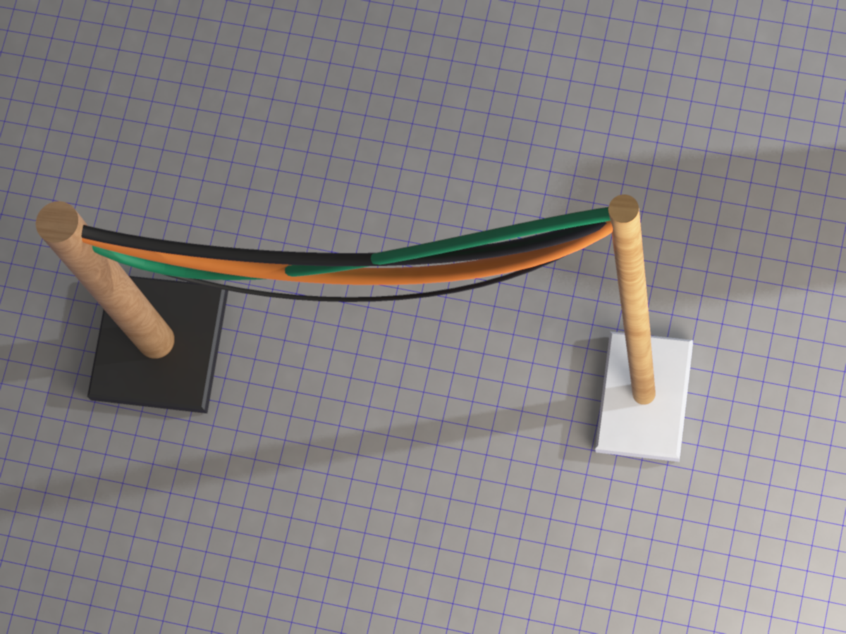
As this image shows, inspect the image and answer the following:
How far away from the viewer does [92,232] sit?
1482 mm

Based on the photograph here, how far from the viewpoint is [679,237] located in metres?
1.726

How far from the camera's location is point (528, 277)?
5.677 feet

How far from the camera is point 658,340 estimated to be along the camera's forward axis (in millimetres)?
1690

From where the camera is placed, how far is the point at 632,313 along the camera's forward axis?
57.32 inches

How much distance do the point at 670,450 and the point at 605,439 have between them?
46 millimetres

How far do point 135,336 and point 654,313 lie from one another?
14.75 inches

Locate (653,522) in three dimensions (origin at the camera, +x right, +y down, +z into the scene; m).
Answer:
(0.163, 0.146, 1.669)

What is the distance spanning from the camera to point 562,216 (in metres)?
1.324

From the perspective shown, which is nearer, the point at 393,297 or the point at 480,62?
the point at 393,297

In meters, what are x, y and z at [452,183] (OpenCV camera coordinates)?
(0.022, -0.100, 1.758)

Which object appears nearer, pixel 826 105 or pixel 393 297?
pixel 393 297

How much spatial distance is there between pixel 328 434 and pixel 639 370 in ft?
0.834

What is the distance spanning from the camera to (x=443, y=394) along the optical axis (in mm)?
1713

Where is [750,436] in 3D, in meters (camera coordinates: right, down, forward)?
(0.233, 0.085, 1.678)

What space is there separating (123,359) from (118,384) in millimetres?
19

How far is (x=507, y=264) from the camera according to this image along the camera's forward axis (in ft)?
4.633

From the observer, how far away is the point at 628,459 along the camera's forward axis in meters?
1.684

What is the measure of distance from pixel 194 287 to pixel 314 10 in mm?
240

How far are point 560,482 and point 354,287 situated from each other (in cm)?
21.3
